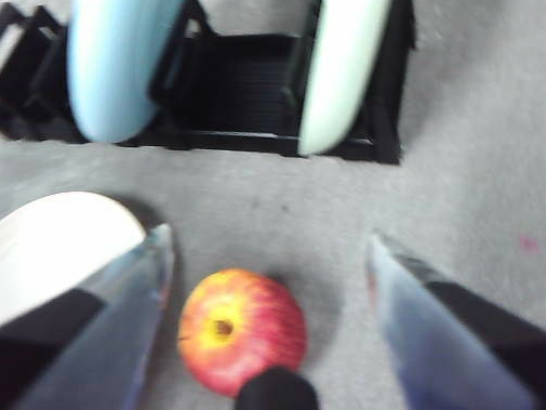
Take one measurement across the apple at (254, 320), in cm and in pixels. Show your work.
True size: about 7.1 cm
Edges: (179, 353), (296, 303)
Apparent size = sqrt((296 - 179)^2 + (353 - 303)^2) = 127 px
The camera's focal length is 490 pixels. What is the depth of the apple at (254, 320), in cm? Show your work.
Distance from the camera = focal length * true size / apparent size = 490 * 7.1 / 127 = 27.4 cm
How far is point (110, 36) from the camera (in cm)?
28.5
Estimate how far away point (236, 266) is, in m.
0.35
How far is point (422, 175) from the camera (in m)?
0.34
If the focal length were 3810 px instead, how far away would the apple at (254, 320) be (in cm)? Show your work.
Distance from the camera = focal length * true size / apparent size = 3810 * 7.1 / 127 = 213.0 cm
